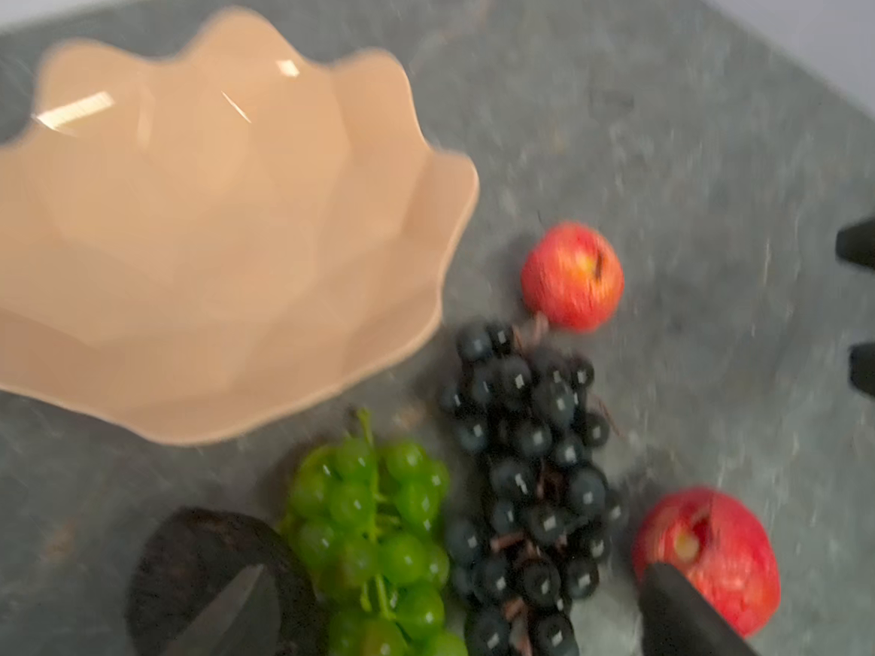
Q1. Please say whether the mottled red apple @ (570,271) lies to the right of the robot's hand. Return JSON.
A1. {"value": true}

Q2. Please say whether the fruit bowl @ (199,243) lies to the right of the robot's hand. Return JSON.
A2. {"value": false}

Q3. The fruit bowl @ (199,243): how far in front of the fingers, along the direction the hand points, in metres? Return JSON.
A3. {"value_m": 0.230}

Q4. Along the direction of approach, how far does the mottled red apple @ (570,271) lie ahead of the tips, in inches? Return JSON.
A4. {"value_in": 7.8}

